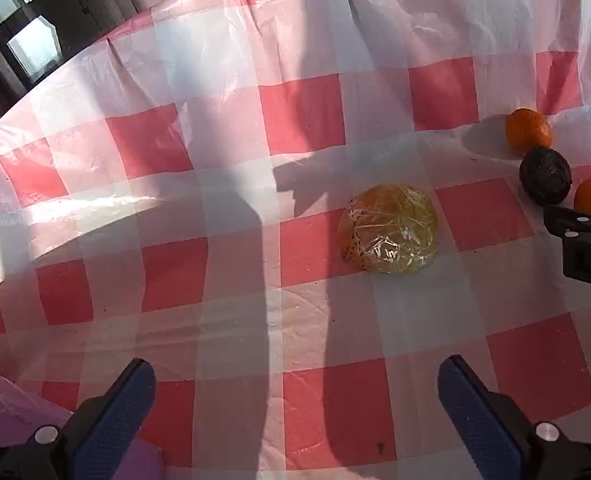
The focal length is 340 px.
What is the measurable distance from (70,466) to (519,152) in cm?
30.3

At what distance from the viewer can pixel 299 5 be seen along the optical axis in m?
0.175

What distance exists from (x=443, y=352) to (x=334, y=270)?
8.4 cm

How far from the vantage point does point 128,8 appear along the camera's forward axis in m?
0.359

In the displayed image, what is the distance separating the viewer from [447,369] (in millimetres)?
98

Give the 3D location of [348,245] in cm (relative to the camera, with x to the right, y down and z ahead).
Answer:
(3.2, 0.3, 20.3)

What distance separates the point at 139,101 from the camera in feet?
0.668

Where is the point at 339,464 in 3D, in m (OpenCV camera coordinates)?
(0.022, 0.109, 0.142)

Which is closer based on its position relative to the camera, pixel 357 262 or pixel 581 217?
pixel 581 217

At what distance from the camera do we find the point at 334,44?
0.639ft

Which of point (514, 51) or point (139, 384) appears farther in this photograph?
point (514, 51)

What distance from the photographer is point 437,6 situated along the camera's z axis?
17.7 centimetres

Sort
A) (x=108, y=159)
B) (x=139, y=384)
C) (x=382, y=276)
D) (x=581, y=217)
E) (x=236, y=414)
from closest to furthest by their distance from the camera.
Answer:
1. (x=139, y=384)
2. (x=581, y=217)
3. (x=236, y=414)
4. (x=382, y=276)
5. (x=108, y=159)

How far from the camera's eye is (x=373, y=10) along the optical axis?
0.179 m

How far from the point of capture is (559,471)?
0.045 metres

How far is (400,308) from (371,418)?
0.064 metres

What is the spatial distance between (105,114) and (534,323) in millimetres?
301

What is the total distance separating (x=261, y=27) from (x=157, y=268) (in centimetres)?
19.0

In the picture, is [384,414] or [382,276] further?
[382,276]

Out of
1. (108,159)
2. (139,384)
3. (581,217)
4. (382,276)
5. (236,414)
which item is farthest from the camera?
(108,159)

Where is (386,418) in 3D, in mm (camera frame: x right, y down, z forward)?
(45, 88, 151)

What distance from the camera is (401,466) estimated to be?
133 mm

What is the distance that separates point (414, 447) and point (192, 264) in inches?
7.67
